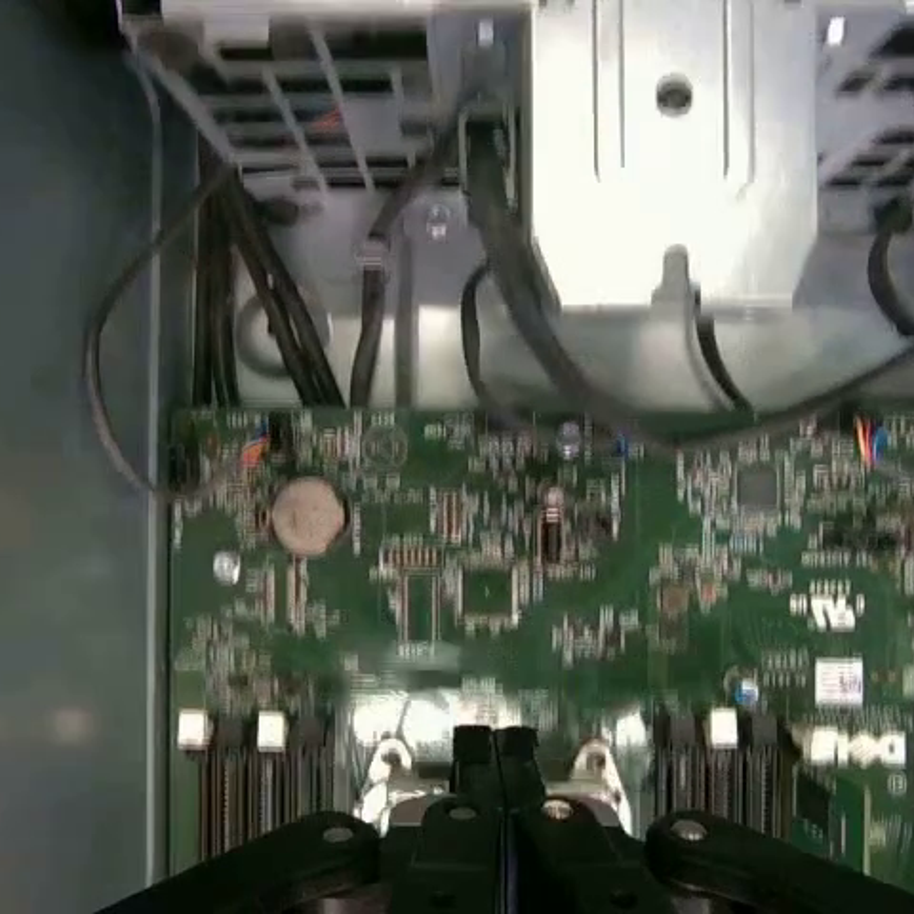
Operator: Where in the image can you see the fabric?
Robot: no fabric in view
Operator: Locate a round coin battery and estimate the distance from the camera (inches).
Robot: column 307, row 516, 8.0 inches
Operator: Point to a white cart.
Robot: not in the image
